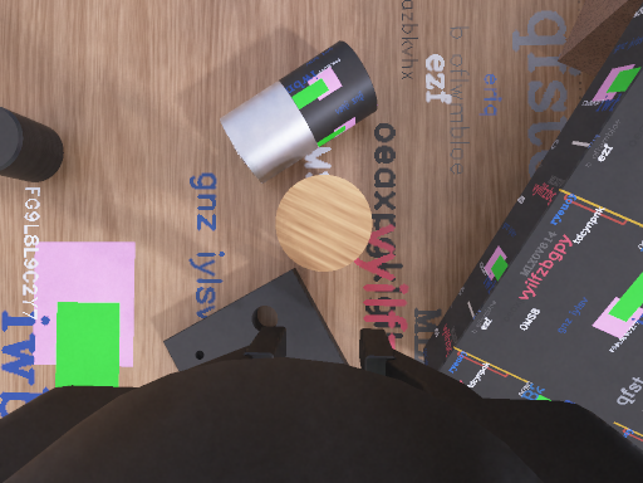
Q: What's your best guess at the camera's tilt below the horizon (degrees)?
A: 87
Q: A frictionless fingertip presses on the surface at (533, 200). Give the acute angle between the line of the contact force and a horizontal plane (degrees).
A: 0
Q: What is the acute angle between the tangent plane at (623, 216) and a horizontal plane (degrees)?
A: 22
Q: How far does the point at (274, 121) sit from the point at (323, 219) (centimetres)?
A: 4.4
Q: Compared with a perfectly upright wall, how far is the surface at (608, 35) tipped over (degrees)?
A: 0
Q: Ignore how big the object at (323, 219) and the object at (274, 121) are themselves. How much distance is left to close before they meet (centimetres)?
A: 1.2
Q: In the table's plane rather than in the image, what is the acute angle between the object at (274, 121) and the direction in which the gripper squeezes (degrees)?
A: 33
